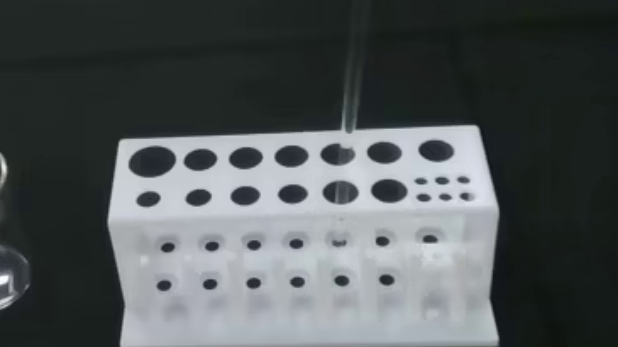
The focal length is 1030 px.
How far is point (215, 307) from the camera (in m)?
0.642
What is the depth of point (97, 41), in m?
0.898
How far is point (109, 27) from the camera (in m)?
0.912
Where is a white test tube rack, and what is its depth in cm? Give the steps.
Pixel: (305, 239)
Edge pixels: (112, 242), (495, 235)
Apparent size = sqrt((495 - 112)**2 + (242 - 235)**2) = 383 px
True size ~ 22.7 cm
Depth = focal length * true size / apparent size = 1030 * 22.7 / 383 = 61.0 cm
